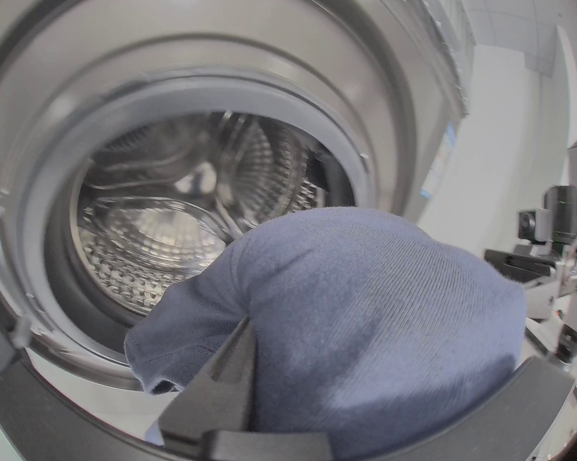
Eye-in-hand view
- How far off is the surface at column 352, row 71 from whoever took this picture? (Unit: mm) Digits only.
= 98
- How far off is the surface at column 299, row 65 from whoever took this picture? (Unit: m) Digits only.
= 0.084
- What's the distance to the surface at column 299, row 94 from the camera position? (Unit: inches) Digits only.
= 3.6
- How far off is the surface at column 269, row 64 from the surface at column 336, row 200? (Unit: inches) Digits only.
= 5.3
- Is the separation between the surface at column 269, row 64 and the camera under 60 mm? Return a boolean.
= False
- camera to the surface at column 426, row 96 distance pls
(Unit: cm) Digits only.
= 13.8
